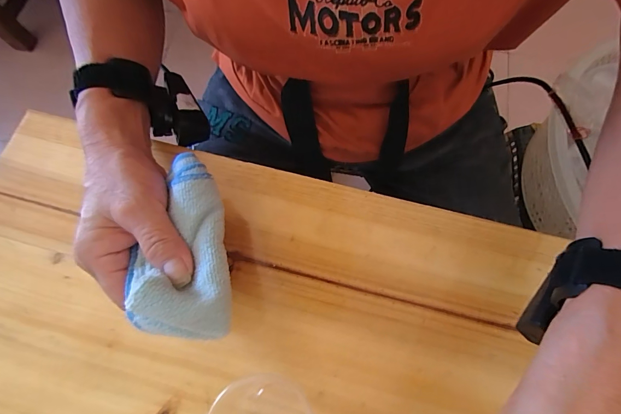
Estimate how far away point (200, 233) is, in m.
0.208
